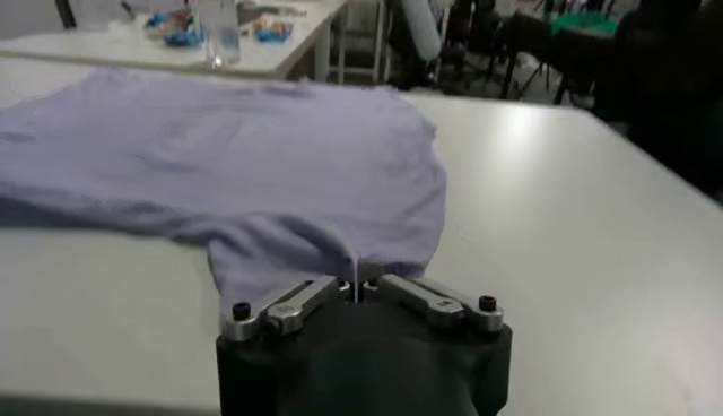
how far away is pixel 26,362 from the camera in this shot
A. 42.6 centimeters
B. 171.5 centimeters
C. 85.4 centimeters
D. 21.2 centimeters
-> D
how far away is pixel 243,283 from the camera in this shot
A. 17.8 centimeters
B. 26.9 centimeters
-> B
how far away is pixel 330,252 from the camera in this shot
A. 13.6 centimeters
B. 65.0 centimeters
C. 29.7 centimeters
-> C
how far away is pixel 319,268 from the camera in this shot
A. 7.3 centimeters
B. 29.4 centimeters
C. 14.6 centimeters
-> B
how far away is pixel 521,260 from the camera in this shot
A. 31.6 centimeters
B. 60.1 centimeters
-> A
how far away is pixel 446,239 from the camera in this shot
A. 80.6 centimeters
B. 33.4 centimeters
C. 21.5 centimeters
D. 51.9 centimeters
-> B
